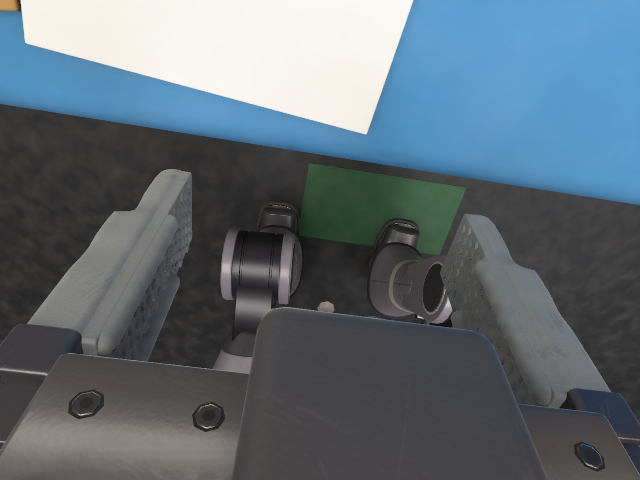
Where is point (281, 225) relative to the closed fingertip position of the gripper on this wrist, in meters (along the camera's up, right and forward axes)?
(0.029, -0.091, 0.854)

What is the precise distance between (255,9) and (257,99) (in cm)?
3.3

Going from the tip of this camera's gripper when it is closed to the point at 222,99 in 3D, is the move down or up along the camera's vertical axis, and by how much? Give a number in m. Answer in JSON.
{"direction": "up", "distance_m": 0.054}

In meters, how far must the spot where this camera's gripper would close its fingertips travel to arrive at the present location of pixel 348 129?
0.052

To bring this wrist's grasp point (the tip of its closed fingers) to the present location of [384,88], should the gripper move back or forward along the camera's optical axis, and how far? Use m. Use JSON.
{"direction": "forward", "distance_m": 0.021}

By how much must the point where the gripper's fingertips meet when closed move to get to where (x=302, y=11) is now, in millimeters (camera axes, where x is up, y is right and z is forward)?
(80, -8, 3)

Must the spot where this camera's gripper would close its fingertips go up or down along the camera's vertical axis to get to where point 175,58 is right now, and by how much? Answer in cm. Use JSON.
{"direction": "up", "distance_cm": 6.6}

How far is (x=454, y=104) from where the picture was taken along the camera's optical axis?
0.183 meters

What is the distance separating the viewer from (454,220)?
41.84 inches

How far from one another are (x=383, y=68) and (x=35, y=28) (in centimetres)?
13.4

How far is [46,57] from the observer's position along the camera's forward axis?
0.174 m

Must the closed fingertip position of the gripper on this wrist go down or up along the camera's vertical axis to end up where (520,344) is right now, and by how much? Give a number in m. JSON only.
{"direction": "down", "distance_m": 0.030}

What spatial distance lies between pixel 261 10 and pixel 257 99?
0.033 meters

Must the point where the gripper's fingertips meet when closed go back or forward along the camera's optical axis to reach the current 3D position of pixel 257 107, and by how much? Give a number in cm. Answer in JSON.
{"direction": "forward", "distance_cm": 2.6}

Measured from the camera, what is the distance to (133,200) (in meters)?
1.040

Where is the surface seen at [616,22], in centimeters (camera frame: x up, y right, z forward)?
(8.2, 11.2, 16.4)

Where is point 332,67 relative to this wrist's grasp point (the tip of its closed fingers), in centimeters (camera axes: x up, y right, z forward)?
(6.3, 0.3, 1.5)

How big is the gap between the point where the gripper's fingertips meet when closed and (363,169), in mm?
849

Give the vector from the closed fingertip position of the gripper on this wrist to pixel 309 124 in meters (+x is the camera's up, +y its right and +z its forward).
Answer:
(0.045, -0.006, 0.030)

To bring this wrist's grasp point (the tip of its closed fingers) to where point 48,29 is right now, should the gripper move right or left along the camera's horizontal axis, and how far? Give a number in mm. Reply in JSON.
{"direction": "left", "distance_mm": 105}
